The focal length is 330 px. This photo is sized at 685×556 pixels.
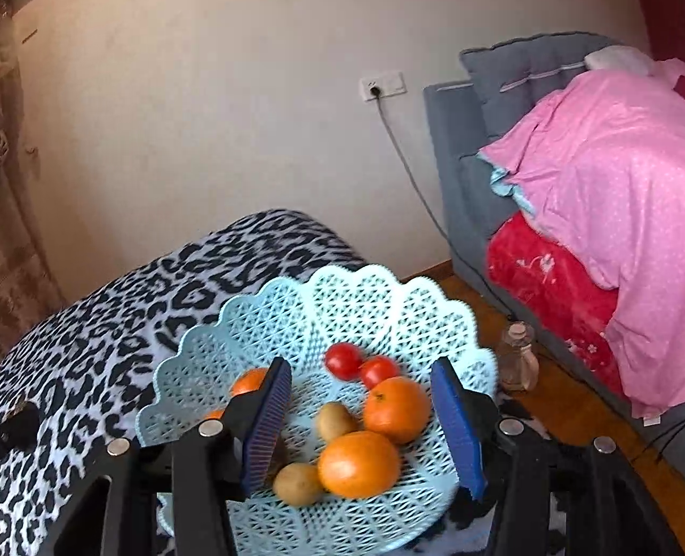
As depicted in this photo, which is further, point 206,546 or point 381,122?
point 381,122

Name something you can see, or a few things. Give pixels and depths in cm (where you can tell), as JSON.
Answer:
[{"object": "bottle", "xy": [519, 360], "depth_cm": 85.0}, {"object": "wooden floor", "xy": [602, 413], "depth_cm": 68.5}, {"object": "cable", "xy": [414, 184]}, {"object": "basket", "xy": [373, 296], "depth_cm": 24.5}]

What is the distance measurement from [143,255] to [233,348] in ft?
3.62

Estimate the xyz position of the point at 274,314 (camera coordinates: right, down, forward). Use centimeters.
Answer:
(-5.5, 3.0, 26.2)

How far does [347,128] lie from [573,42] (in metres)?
1.21

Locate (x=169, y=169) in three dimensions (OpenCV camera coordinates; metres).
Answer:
(-0.619, -0.388, 1.012)

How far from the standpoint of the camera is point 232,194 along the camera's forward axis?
3.655 ft

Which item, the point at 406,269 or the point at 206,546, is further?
the point at 406,269

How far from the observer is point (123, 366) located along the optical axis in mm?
299

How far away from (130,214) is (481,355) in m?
1.26

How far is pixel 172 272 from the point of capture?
1.575 feet

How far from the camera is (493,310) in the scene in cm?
123.1

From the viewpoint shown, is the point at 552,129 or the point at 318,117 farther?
the point at 318,117

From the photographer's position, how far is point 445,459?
137mm

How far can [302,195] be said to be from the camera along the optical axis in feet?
3.89

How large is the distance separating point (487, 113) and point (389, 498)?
50.83 inches

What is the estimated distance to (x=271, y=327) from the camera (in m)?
0.26

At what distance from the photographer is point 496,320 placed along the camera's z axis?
3.871 feet
